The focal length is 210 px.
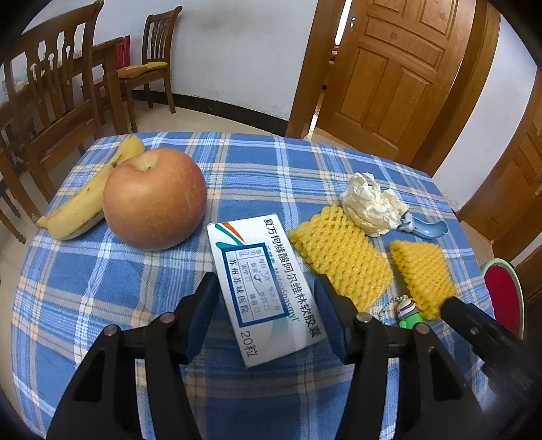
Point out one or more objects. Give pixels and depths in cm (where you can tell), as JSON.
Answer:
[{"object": "apple", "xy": [154, 198], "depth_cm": 10.0}, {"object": "blue checked table", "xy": [102, 281], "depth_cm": 11.0}, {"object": "bead chain", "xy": [387, 306]}, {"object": "white medicine box", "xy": [264, 288], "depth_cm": 11.1}, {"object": "banana", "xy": [88, 196]}]

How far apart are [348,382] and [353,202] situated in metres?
0.136

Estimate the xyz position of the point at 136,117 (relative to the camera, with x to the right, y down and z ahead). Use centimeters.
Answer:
(-109.7, -88.2, 131.2)

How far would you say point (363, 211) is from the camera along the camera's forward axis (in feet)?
0.500

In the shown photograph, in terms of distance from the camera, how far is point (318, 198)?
19.4cm

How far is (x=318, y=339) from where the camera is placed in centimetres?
9.8

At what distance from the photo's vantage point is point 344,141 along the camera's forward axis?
1417 mm

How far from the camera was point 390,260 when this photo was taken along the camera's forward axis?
16.5 cm

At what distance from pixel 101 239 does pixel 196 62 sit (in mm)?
1571

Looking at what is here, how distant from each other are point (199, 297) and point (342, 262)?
0.320 ft

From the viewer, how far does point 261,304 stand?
0.345 feet

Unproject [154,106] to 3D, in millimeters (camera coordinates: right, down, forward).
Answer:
(-1021, -1046, 1440)

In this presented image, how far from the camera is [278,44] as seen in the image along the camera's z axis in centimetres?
85.9

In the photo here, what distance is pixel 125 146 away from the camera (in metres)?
0.156

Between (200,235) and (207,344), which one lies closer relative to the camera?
(207,344)

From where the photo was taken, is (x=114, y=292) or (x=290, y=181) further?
(x=290, y=181)

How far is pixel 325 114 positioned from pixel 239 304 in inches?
62.99

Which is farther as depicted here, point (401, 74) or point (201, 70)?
point (201, 70)
